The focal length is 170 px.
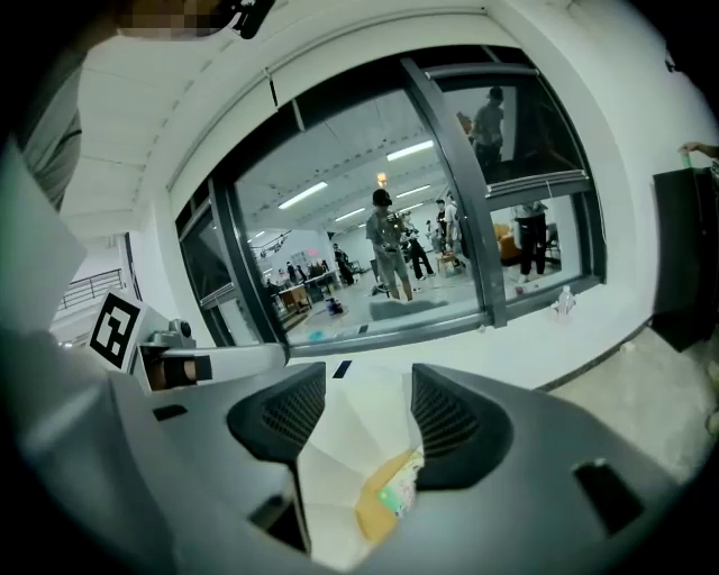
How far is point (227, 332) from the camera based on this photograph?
1.560 metres

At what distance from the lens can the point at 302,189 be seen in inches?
122.46

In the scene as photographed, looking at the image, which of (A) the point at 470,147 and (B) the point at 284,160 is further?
(B) the point at 284,160

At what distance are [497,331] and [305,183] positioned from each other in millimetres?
3811

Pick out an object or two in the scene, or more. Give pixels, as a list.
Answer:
- yellow book [375, 505]

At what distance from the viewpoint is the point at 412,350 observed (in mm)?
871

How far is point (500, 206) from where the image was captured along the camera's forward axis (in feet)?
2.091

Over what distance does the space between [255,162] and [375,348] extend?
170.6 cm

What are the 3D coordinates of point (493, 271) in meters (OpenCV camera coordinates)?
(0.595, -0.058, 0.694)

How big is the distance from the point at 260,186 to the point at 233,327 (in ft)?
8.034

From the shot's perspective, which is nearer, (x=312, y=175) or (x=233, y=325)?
(x=233, y=325)

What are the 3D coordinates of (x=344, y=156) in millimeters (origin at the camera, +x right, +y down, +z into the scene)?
(-427, -2248, 2562)

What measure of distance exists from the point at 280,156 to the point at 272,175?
0.513 metres

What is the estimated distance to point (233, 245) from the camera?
3.546 feet

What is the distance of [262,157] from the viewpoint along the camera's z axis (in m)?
1.035

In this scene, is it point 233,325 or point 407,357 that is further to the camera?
point 233,325

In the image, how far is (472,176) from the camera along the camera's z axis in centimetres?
61.0

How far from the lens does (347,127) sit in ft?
6.006
